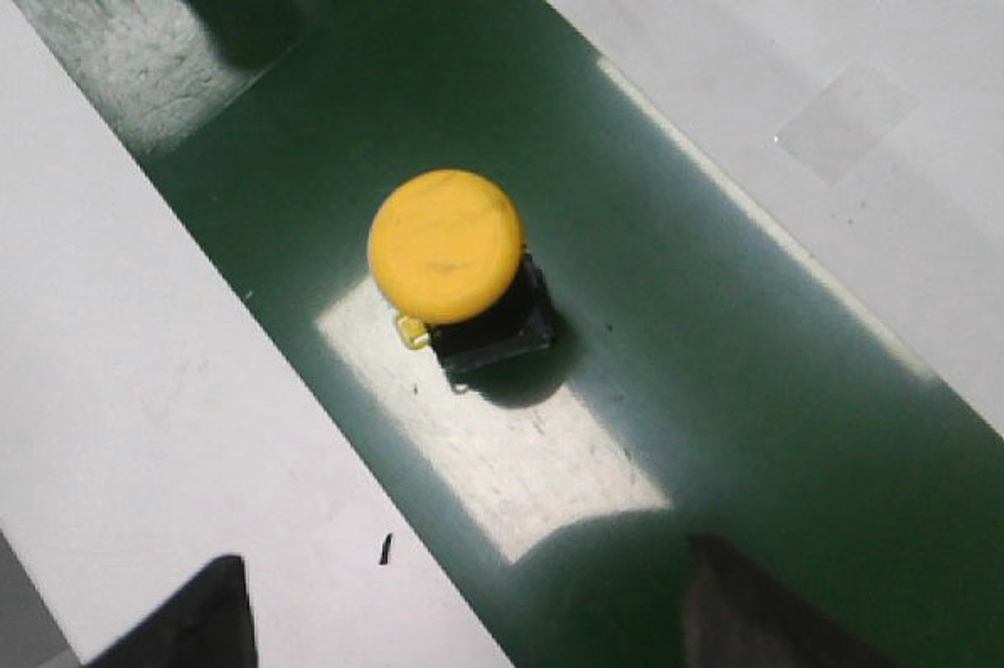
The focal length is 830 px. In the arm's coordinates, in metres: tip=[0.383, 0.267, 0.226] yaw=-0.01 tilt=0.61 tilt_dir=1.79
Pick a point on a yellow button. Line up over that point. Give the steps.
Yellow button: pixel (448, 236)
Going straight down, the gripper lands at: (554, 595)
Gap right in the image ≈ -0.015 m
Gap up in the image ≈ 0.084 m
Image right, in the arm's axes = (cos(yaw), sin(yaw)) = (cos(-0.01), sin(-0.01)) = (1.000, -0.010)
Image up, in the arm's axes = (-sin(yaw), cos(yaw)) = (0.010, 1.000)
Move = gap right * image right + gap up * image up = -0.015 * (1.000, -0.010) + 0.084 * (0.010, 1.000) = (-0.014, 0.084) m
Goal = tip + move = (0.383, 0.267) + (-0.014, 0.084) = (0.369, 0.351) m
Length of the move = sqrt((-0.014)^2 + 0.084^2) = 0.085 m
Lined up before the move (within 0.02 m)? 0.085 >= 0.02, so no
